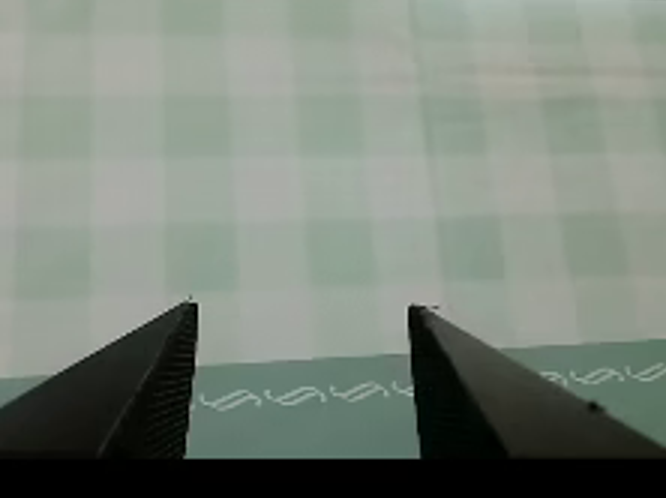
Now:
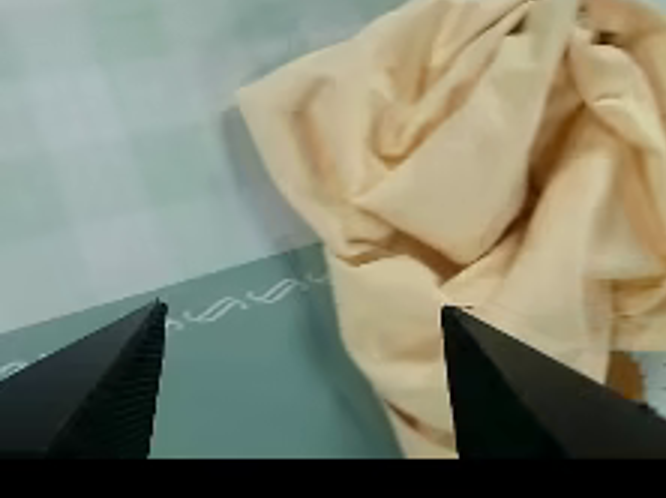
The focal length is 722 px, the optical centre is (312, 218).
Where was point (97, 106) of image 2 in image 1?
[412, 189]
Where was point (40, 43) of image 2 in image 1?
[376, 132]
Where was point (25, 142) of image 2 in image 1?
[352, 209]
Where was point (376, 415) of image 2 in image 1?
out of view
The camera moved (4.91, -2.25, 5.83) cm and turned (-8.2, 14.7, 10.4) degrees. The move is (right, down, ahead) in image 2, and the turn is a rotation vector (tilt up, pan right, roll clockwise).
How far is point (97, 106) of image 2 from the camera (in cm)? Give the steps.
Same point in image 1: (412, 189)
Lens distortion: small
With the camera's turn undone = (412, 189) rotated by (8.2, -14.7, -10.4) degrees = (210, 83)
Shift in x = 210 − 97 = 113 px
Pixels from centre = 210 − 312 = -102 px
Depth = (focal length × move right − pixels from centre × move ahead) ÷ shift = (722 × 4.91 − (-102) × 5.83) ÷ 113 = (3545.02 − (-594.66)) ÷ 113 = 4139.68 ÷ 113 = 36.6 cm
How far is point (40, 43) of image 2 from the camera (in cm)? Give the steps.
Same point in image 1: (376, 132)
Lens distortion: small
With the camera's turn undone = (376, 132) rotated by (8.2, -14.7, -10.4) degrees = (162, 29)
Shift in x = 162 − 40 = 122 px
Pixels from centre = 162 − 312 = -150 px
Depth = (focal length × move right − pixels from centre × move ahead) ÷ shift = (722 × 4.91 − (-150) × 5.83) ÷ 122 = (3545.02 − (-874.5)) ÷ 122 = 4419.52 ÷ 122 = 36.2 cm
